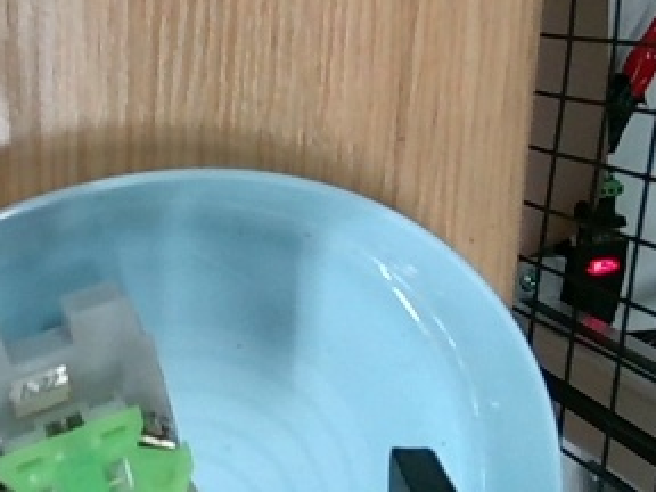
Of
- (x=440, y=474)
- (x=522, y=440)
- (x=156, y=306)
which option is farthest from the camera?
(x=522, y=440)

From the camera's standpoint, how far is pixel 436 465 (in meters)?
0.150

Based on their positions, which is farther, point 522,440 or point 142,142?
point 522,440

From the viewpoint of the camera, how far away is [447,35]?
18.8cm

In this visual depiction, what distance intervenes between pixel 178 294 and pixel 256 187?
28 mm

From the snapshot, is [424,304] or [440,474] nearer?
[440,474]

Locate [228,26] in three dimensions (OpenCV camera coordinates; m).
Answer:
(-0.019, -0.042, 0.165)

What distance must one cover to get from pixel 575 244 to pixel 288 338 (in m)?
0.285

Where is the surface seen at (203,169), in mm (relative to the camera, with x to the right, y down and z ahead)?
(-22, -14, 155)

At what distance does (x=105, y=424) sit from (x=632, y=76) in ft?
1.114

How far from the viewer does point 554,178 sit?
0.433 meters

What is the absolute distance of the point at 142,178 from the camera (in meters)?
0.151

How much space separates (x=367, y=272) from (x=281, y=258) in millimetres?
19

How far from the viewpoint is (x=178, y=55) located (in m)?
0.162

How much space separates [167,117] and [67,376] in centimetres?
5.1

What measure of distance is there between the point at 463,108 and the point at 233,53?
0.183 feet

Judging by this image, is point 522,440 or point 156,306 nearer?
point 156,306

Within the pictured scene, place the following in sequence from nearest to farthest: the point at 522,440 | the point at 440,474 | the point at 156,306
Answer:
1. the point at 440,474
2. the point at 156,306
3. the point at 522,440

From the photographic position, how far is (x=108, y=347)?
0.495 feet

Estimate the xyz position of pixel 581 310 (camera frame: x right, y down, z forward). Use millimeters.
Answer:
(118, 29, 447)

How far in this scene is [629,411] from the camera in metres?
0.359

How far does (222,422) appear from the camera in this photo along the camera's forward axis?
0.190 metres

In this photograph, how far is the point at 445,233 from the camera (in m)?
0.204
